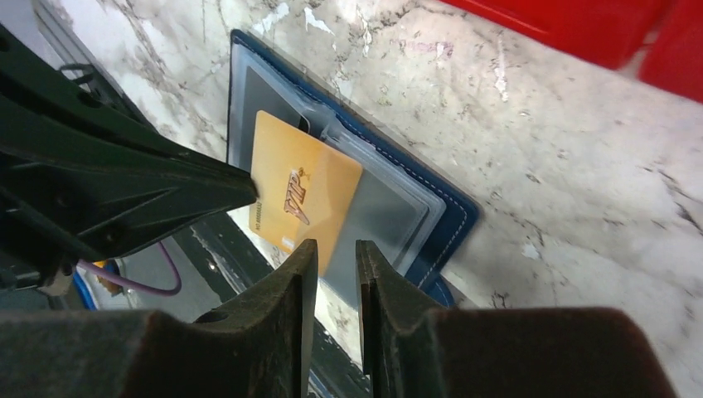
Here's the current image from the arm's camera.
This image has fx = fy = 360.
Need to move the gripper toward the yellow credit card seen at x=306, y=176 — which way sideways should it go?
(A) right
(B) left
(B) left
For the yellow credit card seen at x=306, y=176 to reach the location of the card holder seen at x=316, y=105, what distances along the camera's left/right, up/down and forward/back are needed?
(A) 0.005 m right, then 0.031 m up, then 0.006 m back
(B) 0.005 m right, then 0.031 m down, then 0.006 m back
(A) 0.005 m right, then 0.031 m up, then 0.006 m back
